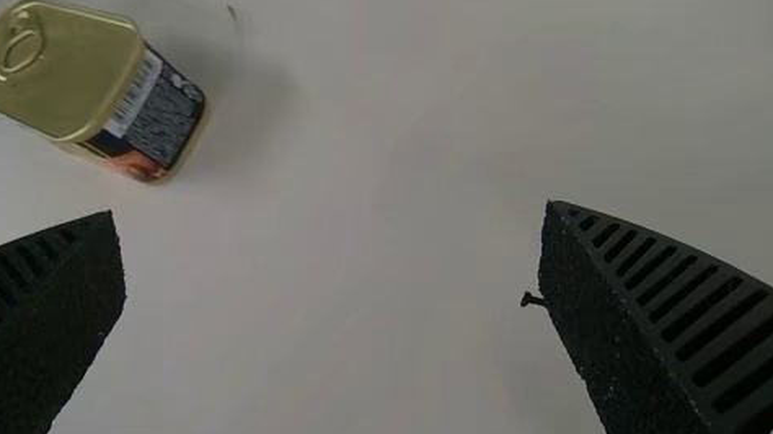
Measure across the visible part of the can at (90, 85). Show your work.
Real size ~ 5.7 cm
Endpoints: (59, 146), (125, 18)
Size in the image = sqrt((125 - 59)**2 + (146 - 18)**2) = 144 px
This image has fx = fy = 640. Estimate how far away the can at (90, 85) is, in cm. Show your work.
Distance = focal length * real size / size in the image = 640 * 5.7 / 144 = 25.3 cm
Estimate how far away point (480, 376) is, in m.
0.195
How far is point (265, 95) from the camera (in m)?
0.277
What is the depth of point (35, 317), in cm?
9.2
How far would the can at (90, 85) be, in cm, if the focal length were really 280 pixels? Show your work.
Distance = focal length * real size / size in the image = 280 * 5.7 / 144 = 11.1 cm
